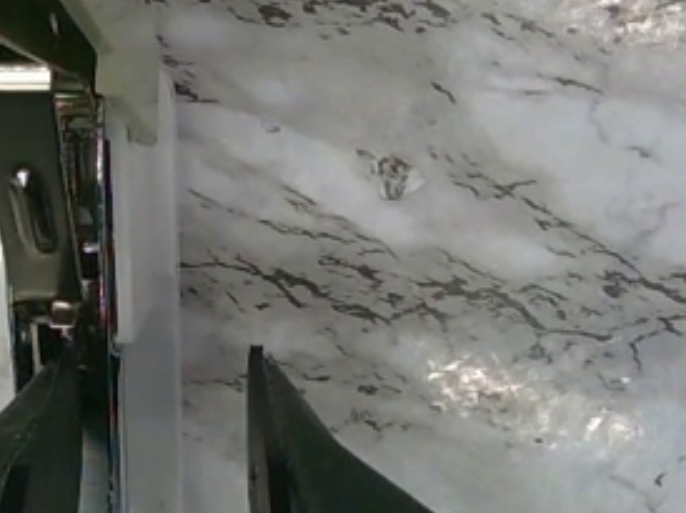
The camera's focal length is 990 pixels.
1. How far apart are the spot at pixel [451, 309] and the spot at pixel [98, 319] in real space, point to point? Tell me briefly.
approx 6.4 cm
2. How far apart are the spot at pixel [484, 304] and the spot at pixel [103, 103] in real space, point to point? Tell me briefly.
approx 7.9 cm
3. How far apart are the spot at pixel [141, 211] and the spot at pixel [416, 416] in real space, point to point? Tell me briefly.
approx 6.4 cm
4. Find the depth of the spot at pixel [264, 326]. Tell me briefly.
17.3 cm from the camera.
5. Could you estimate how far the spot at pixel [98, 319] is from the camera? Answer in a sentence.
I'd estimate 13.7 cm.
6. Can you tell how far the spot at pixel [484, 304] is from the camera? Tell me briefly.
Roughly 17.3 cm from the viewpoint.
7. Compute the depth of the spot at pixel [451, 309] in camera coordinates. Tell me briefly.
About 17.3 cm.
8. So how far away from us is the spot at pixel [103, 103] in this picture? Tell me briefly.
Depth: 12.2 cm.
